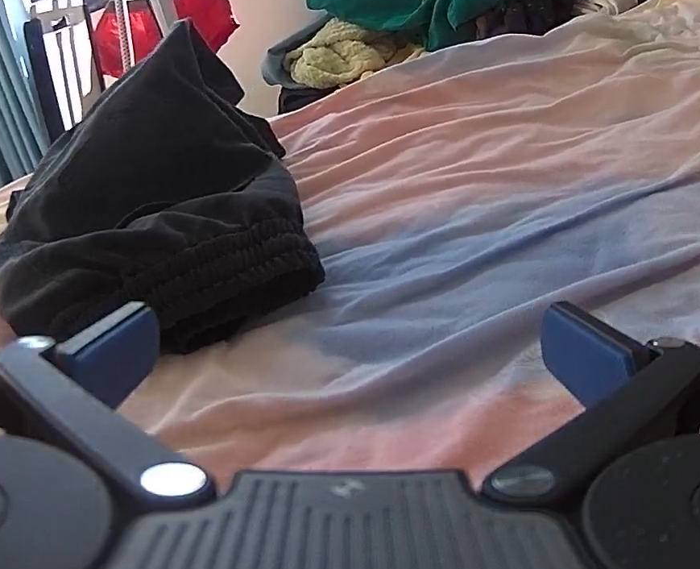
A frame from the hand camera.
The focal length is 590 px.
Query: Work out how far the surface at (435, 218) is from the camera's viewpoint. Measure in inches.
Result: 20.1 in
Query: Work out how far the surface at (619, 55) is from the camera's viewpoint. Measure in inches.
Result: 26.0 in
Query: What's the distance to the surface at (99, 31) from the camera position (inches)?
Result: 56.6 in
